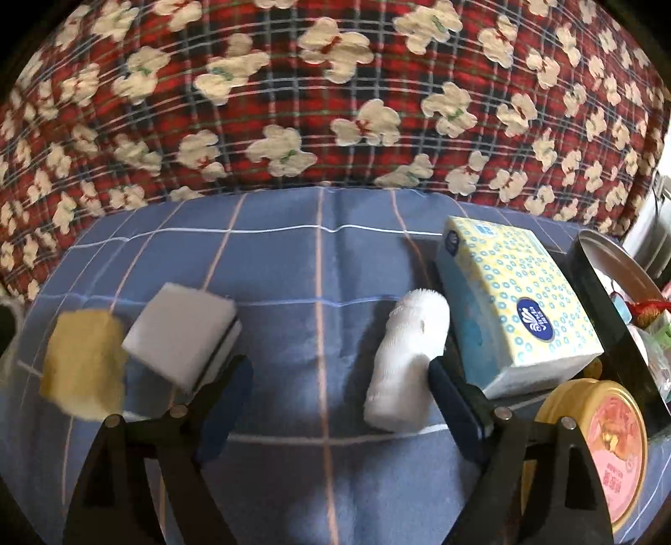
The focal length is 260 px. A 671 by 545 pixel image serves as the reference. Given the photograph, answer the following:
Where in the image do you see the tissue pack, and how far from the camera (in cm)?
(520, 310), 11.2 cm

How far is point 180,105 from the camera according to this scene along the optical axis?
181 millimetres

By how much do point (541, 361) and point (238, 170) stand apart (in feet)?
1.07

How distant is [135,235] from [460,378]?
329 mm

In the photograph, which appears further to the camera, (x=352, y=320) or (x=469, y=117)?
(x=469, y=117)

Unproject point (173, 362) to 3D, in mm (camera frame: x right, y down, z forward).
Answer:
(-84, 37, 108)

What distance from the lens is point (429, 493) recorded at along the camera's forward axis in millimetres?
93

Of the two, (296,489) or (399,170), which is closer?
(296,489)

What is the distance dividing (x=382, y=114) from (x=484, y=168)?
17.3 centimetres

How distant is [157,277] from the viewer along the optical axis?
7.20 inches

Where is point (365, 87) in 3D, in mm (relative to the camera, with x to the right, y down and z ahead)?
(27, -206, 203)

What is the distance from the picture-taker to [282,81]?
7.42 inches

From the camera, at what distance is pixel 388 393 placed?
11.0 centimetres

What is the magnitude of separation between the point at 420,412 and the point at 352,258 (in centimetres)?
13.7

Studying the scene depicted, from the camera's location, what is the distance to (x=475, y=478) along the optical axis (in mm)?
96

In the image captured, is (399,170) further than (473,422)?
Yes

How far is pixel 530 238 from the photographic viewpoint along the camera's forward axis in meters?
0.17

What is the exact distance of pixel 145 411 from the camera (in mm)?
108

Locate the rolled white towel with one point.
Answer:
(405, 361)
